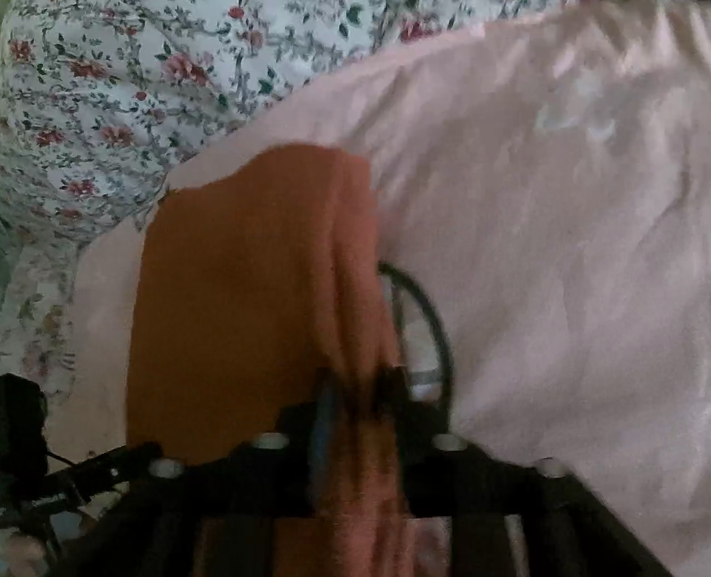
the spot at pixel (405, 329) depth:
14.3cm
Euclidean distance the spot at pixel (385, 122) to the spot at pixel (169, 107):
23.3cm
farther one between the spot at pixel (431, 562) and the spot at pixel (400, 195):
the spot at pixel (400, 195)
the spot at pixel (617, 107)/the spot at pixel (303, 434) closer to camera:
the spot at pixel (303, 434)
farther from lens, the spot at pixel (169, 107) or the spot at pixel (385, 122):
the spot at pixel (169, 107)
